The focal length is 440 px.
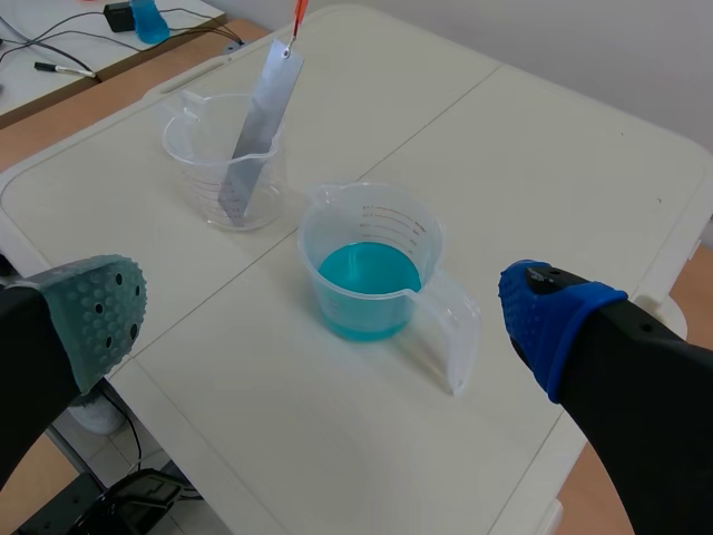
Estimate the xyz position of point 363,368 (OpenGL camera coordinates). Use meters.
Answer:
(0.000, -0.075, -0.316)

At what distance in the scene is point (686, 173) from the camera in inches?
17.07

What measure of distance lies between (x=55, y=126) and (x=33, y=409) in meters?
0.93

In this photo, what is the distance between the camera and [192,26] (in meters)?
1.00

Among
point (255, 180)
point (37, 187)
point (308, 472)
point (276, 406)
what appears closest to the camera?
point (308, 472)

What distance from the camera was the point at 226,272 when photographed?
1.186 feet

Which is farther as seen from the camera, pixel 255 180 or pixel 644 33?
pixel 644 33

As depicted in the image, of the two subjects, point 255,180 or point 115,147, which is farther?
point 115,147

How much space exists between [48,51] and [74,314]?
3.742ft

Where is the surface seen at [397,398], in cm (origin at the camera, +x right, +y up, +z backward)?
(2.3, -9.3, -30.4)

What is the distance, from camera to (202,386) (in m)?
0.31

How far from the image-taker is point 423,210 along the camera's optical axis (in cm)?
30.0

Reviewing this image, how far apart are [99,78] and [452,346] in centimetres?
97.1

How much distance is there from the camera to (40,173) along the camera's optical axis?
42.1cm

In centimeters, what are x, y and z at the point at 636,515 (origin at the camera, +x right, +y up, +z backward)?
(4.7, -4.3, -7.4)

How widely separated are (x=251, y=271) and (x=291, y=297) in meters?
0.04

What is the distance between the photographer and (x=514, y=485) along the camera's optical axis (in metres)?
0.27

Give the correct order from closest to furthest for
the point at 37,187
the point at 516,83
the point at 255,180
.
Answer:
the point at 255,180, the point at 37,187, the point at 516,83

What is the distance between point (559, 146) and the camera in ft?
1.49

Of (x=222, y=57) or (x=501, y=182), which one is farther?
(x=222, y=57)

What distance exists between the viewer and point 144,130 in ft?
1.51

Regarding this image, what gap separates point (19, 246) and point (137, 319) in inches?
14.25

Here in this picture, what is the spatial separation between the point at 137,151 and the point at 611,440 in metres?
0.48
